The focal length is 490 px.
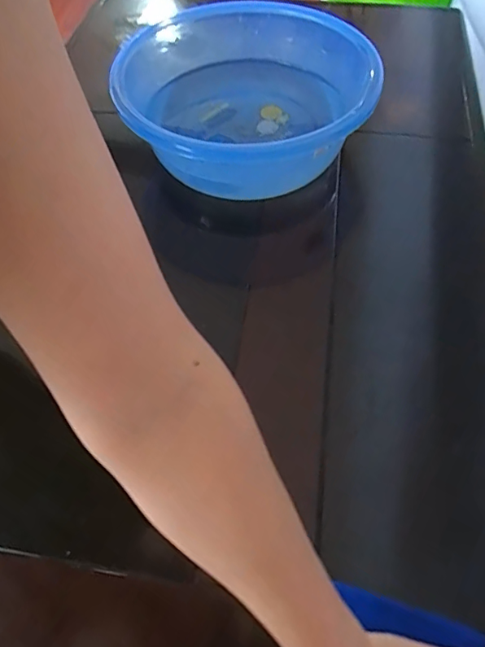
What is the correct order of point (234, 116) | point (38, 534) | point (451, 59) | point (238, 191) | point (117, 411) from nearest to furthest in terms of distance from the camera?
1. point (117, 411)
2. point (38, 534)
3. point (238, 191)
4. point (234, 116)
5. point (451, 59)

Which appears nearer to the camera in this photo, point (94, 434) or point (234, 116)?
point (94, 434)

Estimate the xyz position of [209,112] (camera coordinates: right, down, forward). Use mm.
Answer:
(-45, -291, 672)

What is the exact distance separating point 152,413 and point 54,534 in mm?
240

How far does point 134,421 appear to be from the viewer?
247 millimetres

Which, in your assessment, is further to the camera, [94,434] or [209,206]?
[209,206]

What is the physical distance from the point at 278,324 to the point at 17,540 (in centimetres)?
38.5

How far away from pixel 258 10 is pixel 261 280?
14.43 inches

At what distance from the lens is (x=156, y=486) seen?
263 mm

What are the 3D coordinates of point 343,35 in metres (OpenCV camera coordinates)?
(0.129, -0.365, 0.615)

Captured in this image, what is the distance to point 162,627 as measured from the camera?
2.366ft

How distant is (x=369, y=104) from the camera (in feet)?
1.74

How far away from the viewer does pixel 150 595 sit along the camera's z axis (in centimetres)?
74.0

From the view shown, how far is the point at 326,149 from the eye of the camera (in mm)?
528

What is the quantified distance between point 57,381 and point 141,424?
0.05 meters

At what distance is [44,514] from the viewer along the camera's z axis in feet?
1.39

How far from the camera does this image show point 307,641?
29.3 centimetres

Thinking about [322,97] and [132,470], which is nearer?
[132,470]

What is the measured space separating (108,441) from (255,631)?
2.051ft

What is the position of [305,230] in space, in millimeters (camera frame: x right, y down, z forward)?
(81, -119, 624)

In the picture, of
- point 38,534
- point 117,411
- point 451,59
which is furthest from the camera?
point 451,59

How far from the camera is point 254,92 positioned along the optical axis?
27.20 inches

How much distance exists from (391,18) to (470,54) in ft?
0.81
